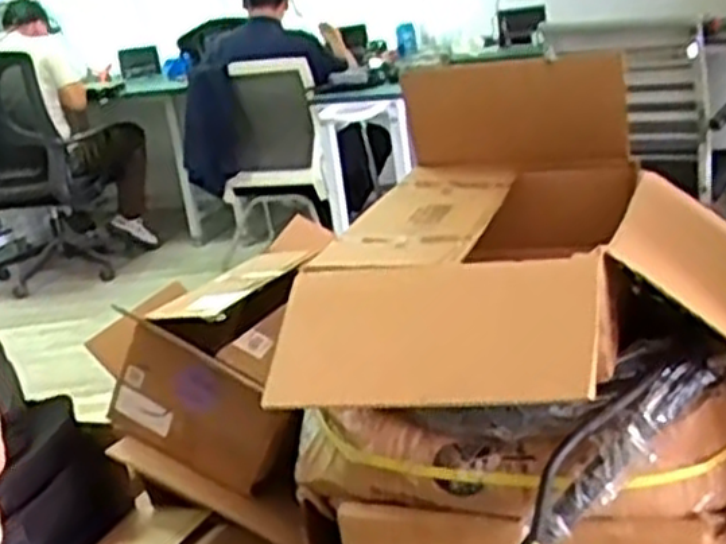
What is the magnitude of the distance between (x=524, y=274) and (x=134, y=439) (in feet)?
2.828

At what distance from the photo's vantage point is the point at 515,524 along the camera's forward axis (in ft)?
4.167

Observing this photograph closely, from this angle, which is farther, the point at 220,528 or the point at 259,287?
the point at 259,287

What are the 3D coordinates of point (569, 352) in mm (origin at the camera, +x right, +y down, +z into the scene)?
(236, 92, 1106)

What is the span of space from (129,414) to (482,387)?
776mm

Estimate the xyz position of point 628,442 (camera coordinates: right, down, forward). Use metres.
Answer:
(0.331, 0.213, 1.206)

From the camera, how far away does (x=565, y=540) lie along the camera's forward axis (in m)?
1.204

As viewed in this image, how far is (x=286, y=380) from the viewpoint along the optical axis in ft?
3.873

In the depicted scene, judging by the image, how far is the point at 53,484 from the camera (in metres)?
1.738

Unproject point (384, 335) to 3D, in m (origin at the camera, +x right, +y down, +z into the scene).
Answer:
(0.027, 0.079, 1.195)

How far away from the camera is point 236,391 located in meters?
1.582

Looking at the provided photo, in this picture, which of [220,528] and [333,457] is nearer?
[333,457]

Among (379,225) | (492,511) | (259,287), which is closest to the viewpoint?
(492,511)

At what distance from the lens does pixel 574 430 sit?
4.177ft

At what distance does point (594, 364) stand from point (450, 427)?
276mm

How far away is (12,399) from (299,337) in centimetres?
85.3

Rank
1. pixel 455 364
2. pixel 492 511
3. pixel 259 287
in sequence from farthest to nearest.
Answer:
pixel 259 287 > pixel 492 511 > pixel 455 364

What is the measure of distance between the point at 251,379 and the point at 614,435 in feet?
1.894

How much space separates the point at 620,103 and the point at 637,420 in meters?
0.659

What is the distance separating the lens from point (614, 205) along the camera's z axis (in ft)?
5.521

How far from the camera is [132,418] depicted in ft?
5.529

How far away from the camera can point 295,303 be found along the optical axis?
1.252 meters

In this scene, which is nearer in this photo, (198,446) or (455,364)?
(455,364)
